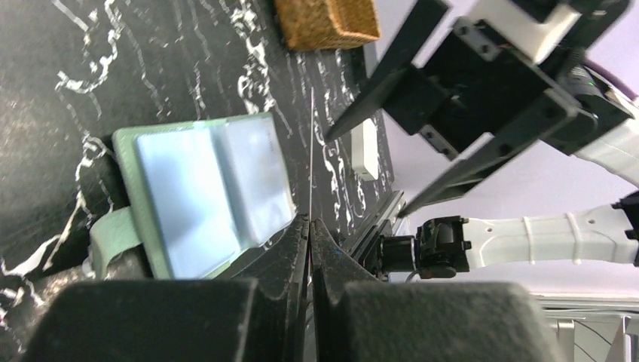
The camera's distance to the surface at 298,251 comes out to 0.099 m.
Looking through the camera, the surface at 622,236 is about 0.401 m away.
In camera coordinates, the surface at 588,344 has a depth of 0.772 m.
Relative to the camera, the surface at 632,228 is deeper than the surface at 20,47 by 0.257 m.
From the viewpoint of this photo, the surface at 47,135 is 0.146 m away.
